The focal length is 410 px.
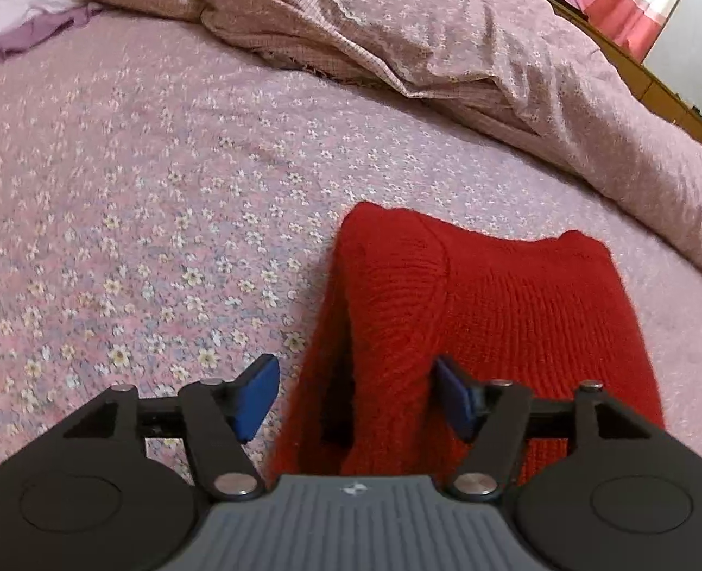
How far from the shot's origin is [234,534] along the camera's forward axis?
49 mm

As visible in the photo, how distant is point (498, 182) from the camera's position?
44.9cm

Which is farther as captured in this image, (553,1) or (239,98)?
(553,1)

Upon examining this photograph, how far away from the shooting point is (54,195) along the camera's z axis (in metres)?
0.219

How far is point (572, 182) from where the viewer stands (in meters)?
0.549

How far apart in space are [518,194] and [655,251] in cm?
31.5

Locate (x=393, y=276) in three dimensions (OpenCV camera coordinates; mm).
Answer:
(18, -4, 173)

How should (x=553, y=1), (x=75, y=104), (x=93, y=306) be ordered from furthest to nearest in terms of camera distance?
1. (x=553, y=1)
2. (x=75, y=104)
3. (x=93, y=306)

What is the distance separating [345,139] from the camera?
1.289 feet

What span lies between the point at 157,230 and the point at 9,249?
10.3 cm

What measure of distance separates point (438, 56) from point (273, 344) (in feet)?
1.426

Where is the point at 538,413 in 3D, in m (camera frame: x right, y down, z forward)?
(0.048, 0.033, 0.092)

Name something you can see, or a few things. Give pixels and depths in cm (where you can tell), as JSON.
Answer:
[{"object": "red knitted sweater", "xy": [472, 319]}, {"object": "flowered bedsheet", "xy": [85, 210], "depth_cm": 22.3}]

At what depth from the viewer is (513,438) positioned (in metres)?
0.075

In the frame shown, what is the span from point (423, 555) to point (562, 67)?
1.960 feet

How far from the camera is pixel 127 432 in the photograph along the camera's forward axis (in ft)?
0.250

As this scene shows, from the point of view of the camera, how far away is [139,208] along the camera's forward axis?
0.242 meters

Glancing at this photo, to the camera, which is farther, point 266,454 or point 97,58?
point 97,58
